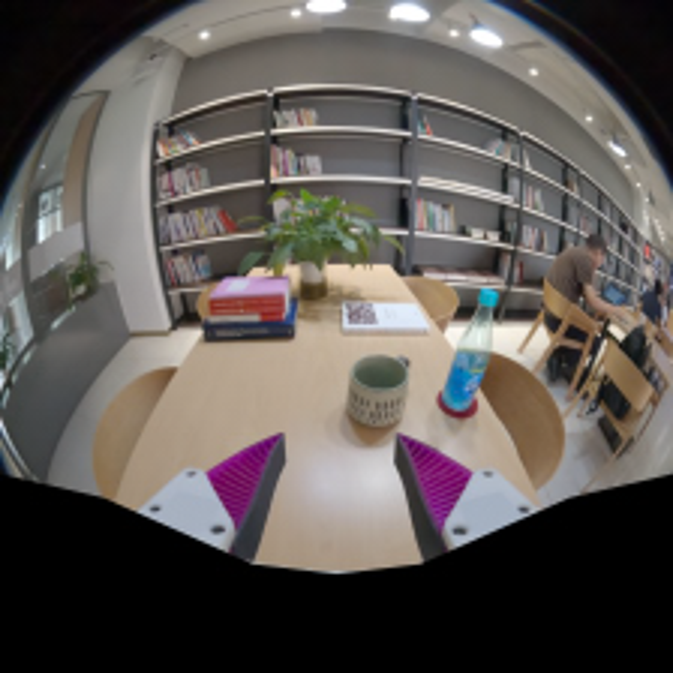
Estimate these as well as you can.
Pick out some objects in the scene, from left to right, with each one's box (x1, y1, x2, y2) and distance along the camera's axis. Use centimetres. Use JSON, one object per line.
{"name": "book", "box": [201, 300, 297, 343], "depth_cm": 64.2}
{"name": "green potted plant", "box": [237, 189, 403, 297], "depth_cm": 71.1}
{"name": "book", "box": [343, 300, 430, 333], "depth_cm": 73.6}
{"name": "green ceramic mug", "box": [349, 355, 409, 427], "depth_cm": 38.2}
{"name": "wooden chair", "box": [403, 276, 460, 333], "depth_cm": 112.5}
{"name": "blue plastic bottle", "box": [442, 288, 499, 415], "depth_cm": 38.1}
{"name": "wooden chair", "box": [481, 352, 565, 490], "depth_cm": 48.4}

